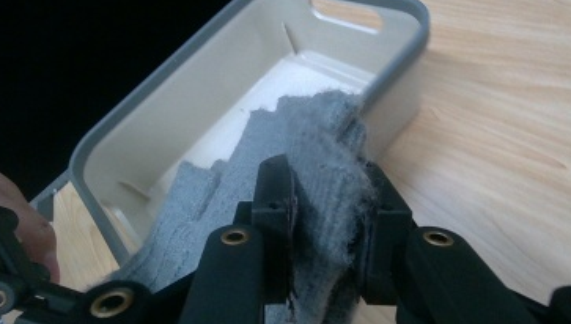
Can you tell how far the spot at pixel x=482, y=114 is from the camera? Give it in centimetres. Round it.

28

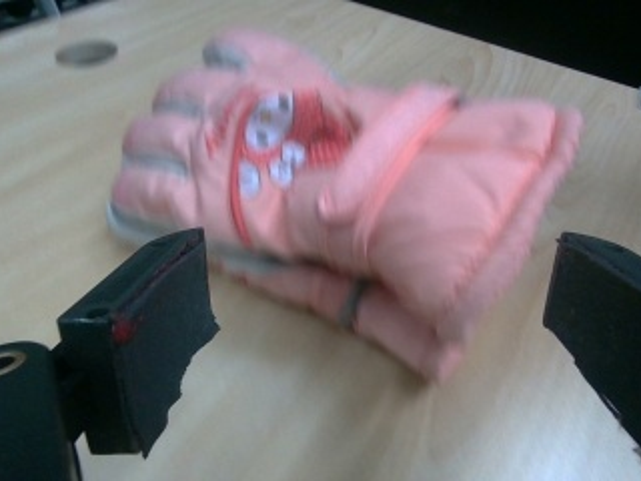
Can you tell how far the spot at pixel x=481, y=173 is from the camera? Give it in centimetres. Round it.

13

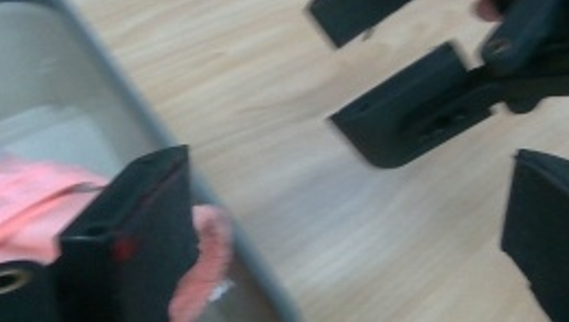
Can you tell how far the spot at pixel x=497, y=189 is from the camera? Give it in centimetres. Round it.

31

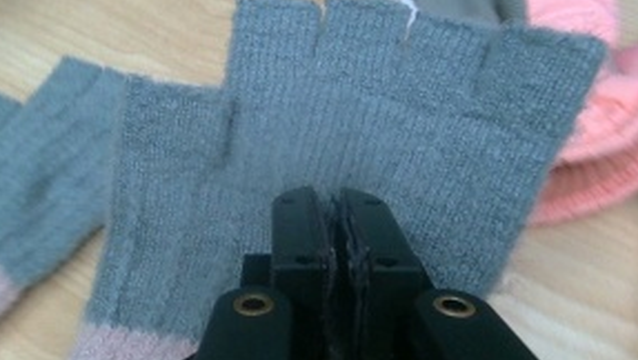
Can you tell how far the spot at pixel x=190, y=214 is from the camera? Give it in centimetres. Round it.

12

